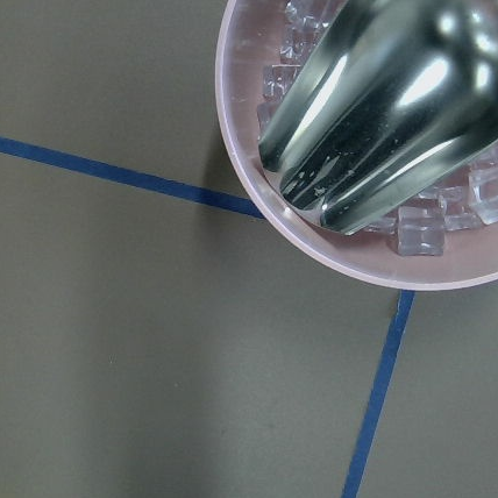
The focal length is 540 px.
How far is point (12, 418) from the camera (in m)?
0.374
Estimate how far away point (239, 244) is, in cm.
35.7
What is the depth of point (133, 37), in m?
0.348
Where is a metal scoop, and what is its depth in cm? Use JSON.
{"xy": [428, 65], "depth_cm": 26.2}
